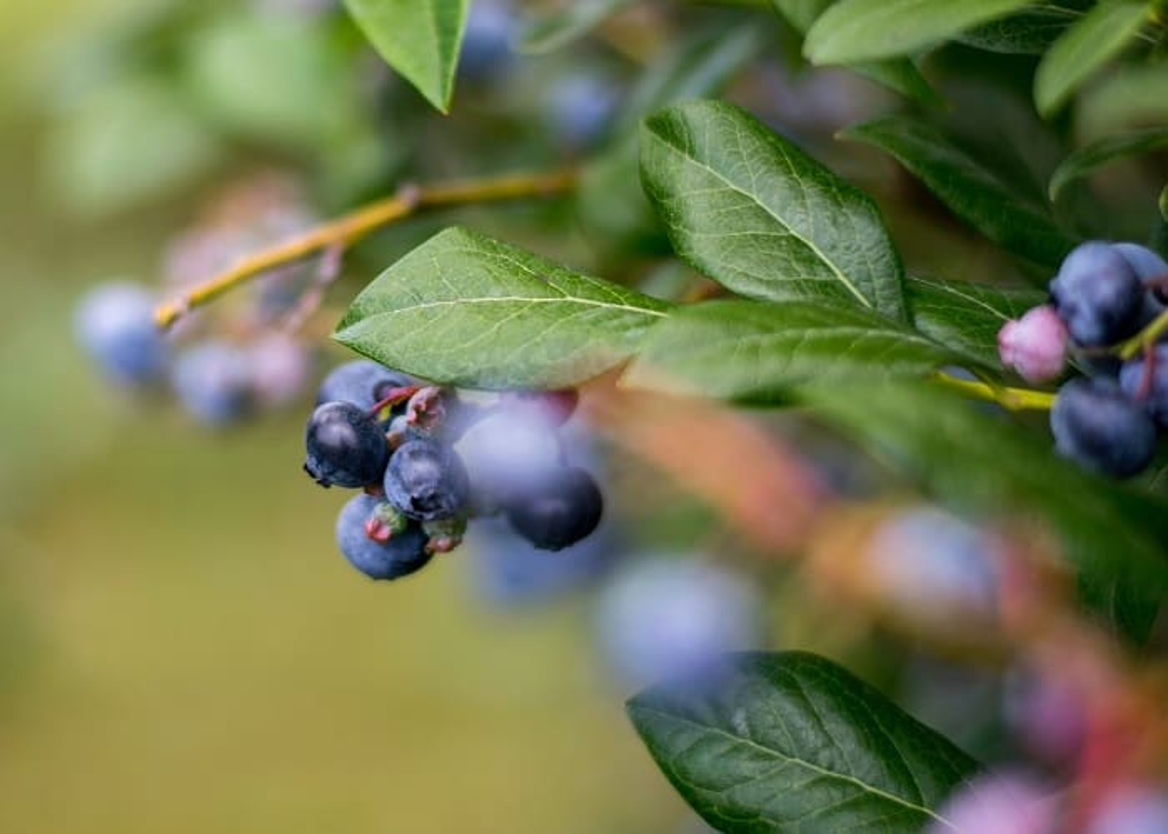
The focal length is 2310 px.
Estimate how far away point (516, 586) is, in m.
0.596
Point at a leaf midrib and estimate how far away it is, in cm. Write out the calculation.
Pixel: (514, 299)
Endpoints: (351, 326), (664, 312)
Span in the image = √((664 − 351)² + (326 − 312)²) = 313 px
Actual span ≈ 4.4 cm
Distance from the camera = focal length × actual span / span in the image = 2310 × 4.4 / 313 = 32.5 cm
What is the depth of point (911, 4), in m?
0.306
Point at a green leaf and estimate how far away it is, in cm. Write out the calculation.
Pixel: (494, 316)
Endpoints: (351, 309), (661, 319)
Span in the image = √((661 − 351)² + (319 − 309)²) = 310 px
Actual span ≈ 4.4 cm
Distance from the camera = focal length × actual span / span in the image = 2310 × 4.4 / 310 = 32.8 cm
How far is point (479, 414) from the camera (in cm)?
34.5
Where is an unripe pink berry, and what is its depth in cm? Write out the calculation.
Pixel: (1035, 344)
Endpoints: (1028, 381), (1043, 306)
Span in the image = √((1043 − 1028)² + (381 − 306)²) = 76 px
Actual span ≈ 1.0 cm
Distance from the camera = focal length × actual span / span in the image = 2310 × 1.0 / 76 = 30.4 cm
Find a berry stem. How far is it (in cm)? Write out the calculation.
Pixel: (364, 226)
Endpoints: (154, 312), (571, 169)
Span in the image = √((571 − 154)² + (312 − 169)²) = 441 px
Actual span ≈ 8.3 cm
Distance from the camera = focal length × actual span / span in the image = 2310 × 8.3 / 441 = 43.5 cm
